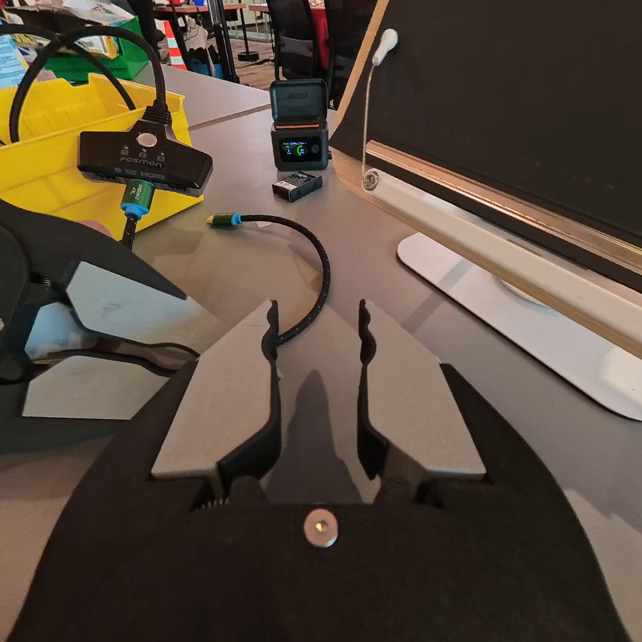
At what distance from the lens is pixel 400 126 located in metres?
0.190

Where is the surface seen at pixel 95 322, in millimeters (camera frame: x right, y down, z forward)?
(-92, 1, 117)

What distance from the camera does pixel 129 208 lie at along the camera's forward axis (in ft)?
0.725

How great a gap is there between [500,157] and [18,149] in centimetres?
32.5

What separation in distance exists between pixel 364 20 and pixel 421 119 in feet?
5.119

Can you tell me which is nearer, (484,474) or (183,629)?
(183,629)

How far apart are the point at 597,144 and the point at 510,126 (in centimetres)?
3.8

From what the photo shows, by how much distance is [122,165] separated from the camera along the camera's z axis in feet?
0.750

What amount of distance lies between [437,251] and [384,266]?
2.22 inches

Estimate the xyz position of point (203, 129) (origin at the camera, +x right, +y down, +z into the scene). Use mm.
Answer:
(-217, -351, 543)

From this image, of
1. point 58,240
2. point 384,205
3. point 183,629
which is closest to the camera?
point 183,629

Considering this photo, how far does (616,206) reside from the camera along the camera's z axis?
124 mm

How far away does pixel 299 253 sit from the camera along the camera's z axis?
29.4 centimetres

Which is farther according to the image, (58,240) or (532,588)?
(58,240)

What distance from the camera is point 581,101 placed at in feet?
0.428

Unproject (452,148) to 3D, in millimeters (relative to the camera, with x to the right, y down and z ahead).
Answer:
(75, -97, 168)

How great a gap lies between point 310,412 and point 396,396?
0.113 meters

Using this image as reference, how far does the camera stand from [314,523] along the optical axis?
50 millimetres

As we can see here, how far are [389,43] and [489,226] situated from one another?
133 mm

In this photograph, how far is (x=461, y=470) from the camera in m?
0.062

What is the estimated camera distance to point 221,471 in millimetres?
62

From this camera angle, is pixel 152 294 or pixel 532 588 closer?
pixel 532 588

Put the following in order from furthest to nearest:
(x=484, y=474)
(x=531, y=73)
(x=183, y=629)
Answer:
(x=531, y=73) → (x=484, y=474) → (x=183, y=629)
